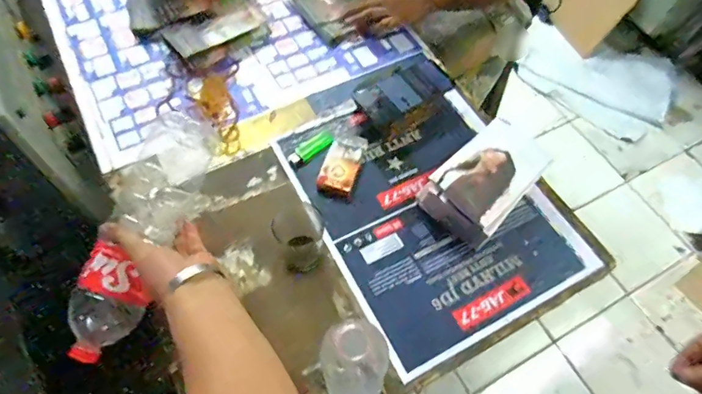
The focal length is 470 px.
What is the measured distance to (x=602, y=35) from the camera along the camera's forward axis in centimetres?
186.5

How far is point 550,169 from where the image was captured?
155.4cm

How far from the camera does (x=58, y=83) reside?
83.0 centimetres

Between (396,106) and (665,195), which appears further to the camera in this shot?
(665,195)

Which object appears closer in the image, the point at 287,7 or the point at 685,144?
the point at 287,7

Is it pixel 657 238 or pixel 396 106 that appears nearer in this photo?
pixel 396 106

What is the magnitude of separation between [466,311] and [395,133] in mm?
295

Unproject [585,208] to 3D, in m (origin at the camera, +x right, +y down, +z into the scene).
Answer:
(0.747, 0.038, 1.498)

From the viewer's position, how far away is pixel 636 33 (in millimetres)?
1743

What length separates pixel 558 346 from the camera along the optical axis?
1275 millimetres

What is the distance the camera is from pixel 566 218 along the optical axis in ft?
2.275

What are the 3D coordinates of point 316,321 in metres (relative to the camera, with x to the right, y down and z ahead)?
(-0.046, 0.166, 0.623)

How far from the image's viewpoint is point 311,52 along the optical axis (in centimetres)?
83.3

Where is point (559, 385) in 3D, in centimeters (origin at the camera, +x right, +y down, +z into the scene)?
(54.4, 49.3, 122.6)

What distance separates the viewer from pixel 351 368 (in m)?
0.549

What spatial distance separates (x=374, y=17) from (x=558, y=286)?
544 mm

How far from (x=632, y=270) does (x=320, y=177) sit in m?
1.141

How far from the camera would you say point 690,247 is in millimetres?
1405

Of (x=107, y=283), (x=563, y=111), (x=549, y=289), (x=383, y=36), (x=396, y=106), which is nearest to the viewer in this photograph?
(x=107, y=283)

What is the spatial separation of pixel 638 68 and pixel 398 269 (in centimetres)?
160.2

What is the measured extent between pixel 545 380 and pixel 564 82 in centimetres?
104.9

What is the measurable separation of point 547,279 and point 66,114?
0.823 meters

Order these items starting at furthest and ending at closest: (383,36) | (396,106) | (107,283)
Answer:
1. (383,36)
2. (396,106)
3. (107,283)
